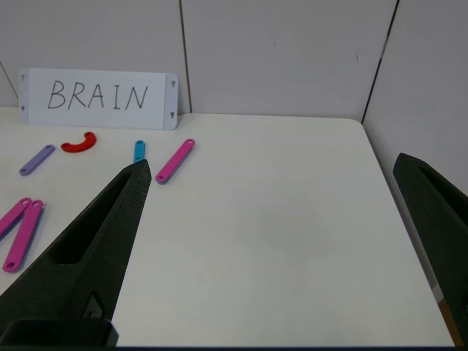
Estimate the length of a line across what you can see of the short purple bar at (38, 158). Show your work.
True span ≈ 8.4 cm
Edge pixels: (21, 175), (53, 145)
Span in the image = √((53 - 21)² + (175 - 145)²) = 44 px
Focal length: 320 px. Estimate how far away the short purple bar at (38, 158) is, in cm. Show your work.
Distance = focal length × true span / span in the image = 320 × 8.4 / 44 = 61.1 cm
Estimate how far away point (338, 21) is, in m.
0.594
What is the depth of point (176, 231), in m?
0.479
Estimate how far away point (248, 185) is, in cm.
55.6
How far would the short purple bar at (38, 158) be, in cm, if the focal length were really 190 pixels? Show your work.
Distance = focal length × true span / span in the image = 190 × 8.4 / 44 = 36.3 cm
